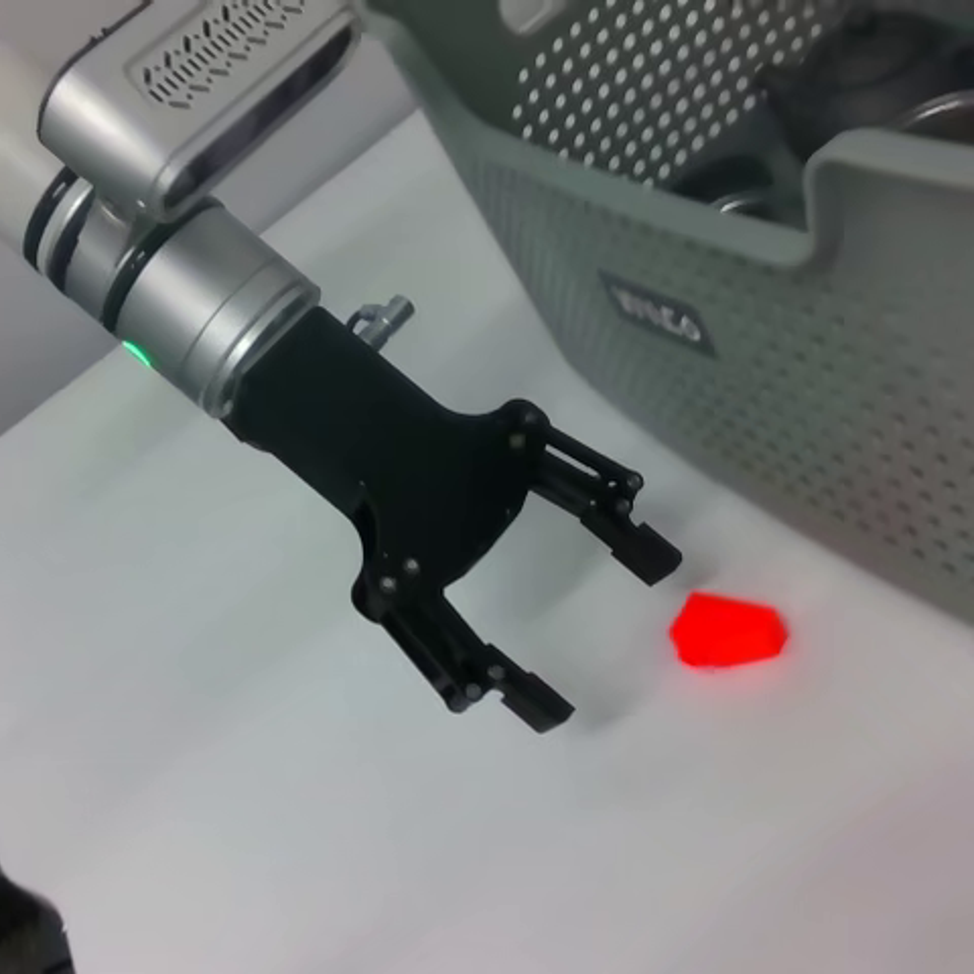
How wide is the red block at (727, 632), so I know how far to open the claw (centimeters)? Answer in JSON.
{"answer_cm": 2.4}
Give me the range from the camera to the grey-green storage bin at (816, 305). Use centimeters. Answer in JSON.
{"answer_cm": 31.3}
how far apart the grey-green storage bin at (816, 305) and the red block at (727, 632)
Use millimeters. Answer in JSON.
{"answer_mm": 136}
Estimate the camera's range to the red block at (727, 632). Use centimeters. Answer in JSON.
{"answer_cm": 41.1}
